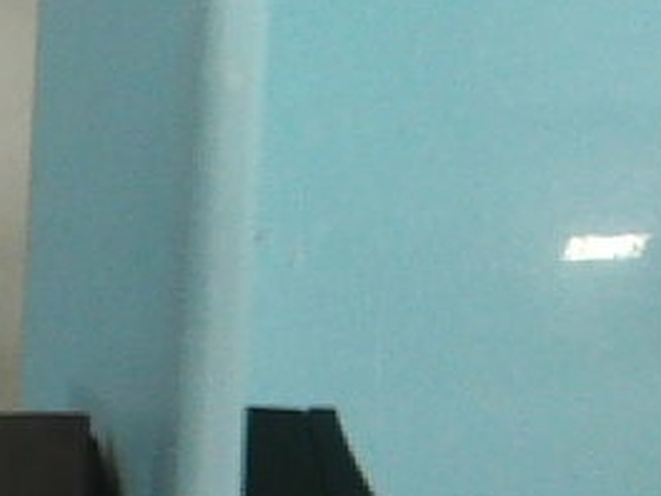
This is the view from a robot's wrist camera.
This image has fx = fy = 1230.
How distant is the surface at (38, 359) from the surface at (456, 26)?
0.089 m
How distant is the surface at (627, 244) from the pale blue bin located at (579, 269)?
0.011 m
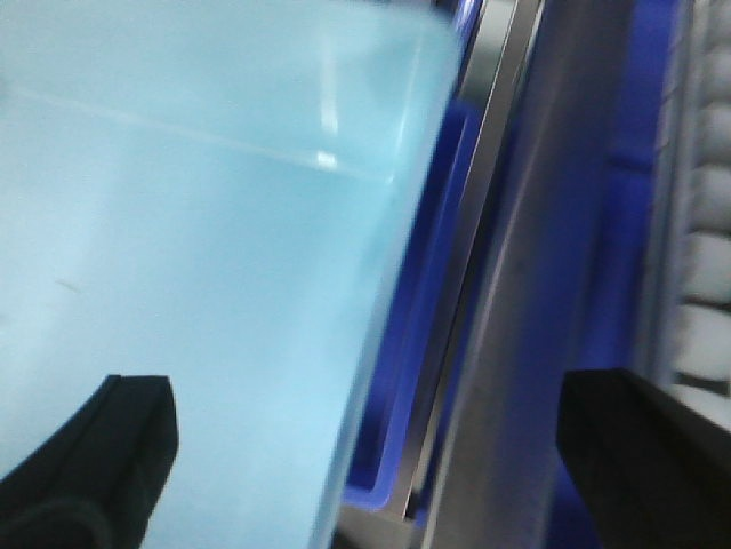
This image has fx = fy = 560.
How distant is the surface at (319, 40) from the bin located at (171, 229)?
0.102 m
How distant is the surface at (338, 279) from the surface at (635, 436)?
0.163 m
